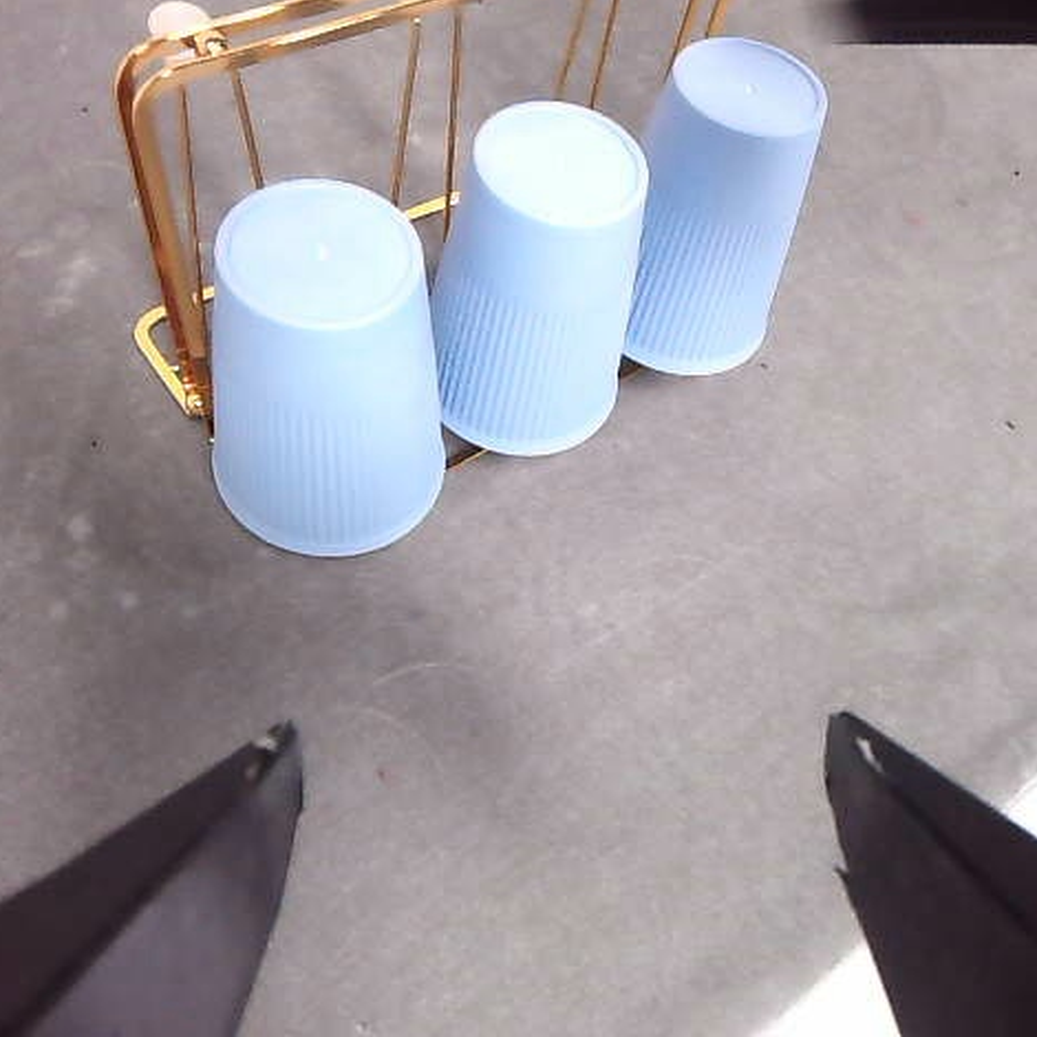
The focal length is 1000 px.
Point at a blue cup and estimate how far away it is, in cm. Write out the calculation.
Location: (738, 115)
Edge pixels: (667, 372), (757, 42)
Size in the image = sqrt((757 - 667)^2 + (372 - 42)^2) = 342 px
Physical size: about 12.4 cm
Depth = focal length * physical size / size in the image = 1000 * 12.4 / 342 = 36.3 cm
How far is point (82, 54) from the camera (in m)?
0.493
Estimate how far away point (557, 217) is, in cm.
30.7
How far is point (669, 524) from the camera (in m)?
0.437
